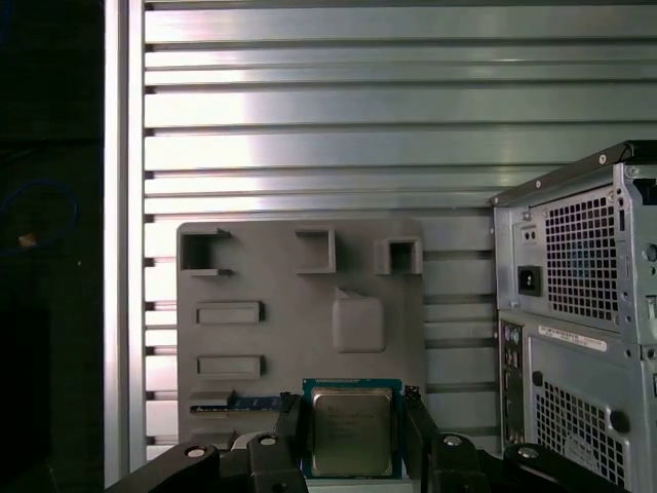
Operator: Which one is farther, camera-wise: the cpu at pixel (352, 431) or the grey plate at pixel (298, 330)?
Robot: The grey plate.
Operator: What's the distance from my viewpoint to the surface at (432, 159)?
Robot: 0.374 meters.
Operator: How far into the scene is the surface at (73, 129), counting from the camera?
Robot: 1.220 meters.
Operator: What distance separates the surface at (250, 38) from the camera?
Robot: 0.377 meters.
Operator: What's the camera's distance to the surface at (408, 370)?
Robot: 0.359 meters.
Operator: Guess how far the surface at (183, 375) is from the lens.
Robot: 0.355 meters.
